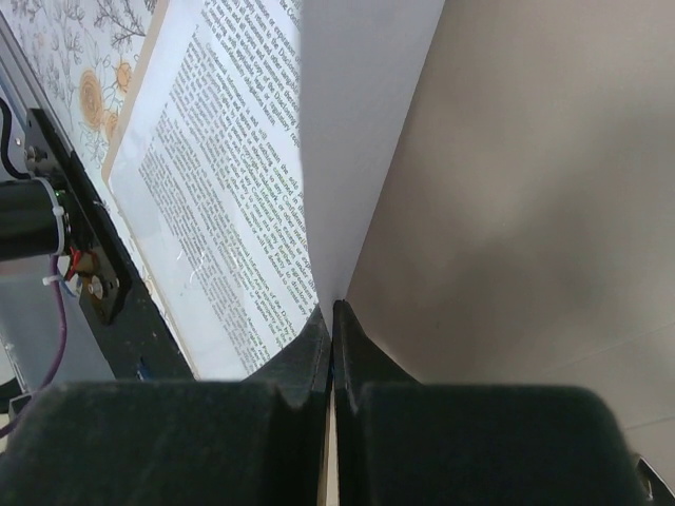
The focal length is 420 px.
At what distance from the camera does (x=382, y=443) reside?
31 mm

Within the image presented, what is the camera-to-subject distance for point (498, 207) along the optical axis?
11.7cm

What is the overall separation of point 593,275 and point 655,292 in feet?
0.043

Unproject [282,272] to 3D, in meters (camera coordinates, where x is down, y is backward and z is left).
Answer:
(0.007, -0.185, 0.025)

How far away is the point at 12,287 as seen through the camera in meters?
0.573

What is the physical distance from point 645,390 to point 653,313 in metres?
0.020

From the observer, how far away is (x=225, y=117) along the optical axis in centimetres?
19.1

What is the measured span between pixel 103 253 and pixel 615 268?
324 millimetres

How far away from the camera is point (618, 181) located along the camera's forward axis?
9.7cm

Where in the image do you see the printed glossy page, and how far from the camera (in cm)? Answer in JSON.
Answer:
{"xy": [212, 179], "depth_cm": 20.7}

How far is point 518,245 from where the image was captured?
11.5cm

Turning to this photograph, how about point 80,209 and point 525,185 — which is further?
point 80,209

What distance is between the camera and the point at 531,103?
0.107m

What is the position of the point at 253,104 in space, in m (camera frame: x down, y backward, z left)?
(-0.065, -0.177, 0.036)

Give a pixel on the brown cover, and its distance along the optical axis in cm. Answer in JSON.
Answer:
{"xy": [527, 190], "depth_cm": 11.1}

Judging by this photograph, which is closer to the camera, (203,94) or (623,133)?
(623,133)

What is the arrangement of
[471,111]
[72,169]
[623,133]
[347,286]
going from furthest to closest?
[72,169] → [347,286] → [471,111] → [623,133]

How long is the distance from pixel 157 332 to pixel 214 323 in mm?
82

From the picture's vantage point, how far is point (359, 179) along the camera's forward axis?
14.3 centimetres
